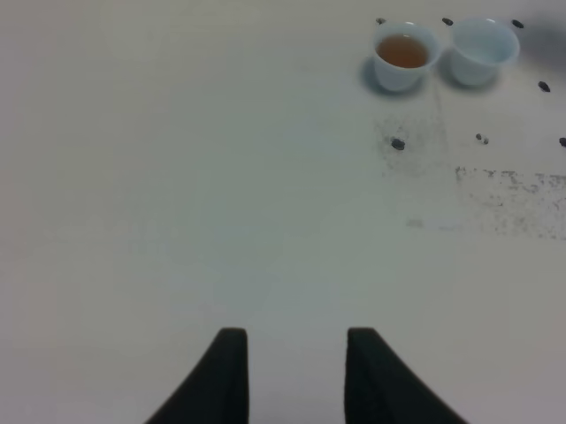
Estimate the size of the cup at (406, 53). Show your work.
Physical size ≈ 5.4 cm
Edges: (406, 22), (406, 88)
Size in pixels = 88 - 22 = 66 px
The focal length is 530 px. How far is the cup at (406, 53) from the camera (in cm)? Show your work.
Distance = focal length × physical size / size in pixels = 530 × 5.4 / 66 = 43.4 cm
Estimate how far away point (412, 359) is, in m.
0.35
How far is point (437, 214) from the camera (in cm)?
41.3
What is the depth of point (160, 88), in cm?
45.4
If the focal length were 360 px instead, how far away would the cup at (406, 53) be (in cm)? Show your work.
Distance = focal length × physical size / size in pixels = 360 × 5.4 / 66 = 29.5 cm
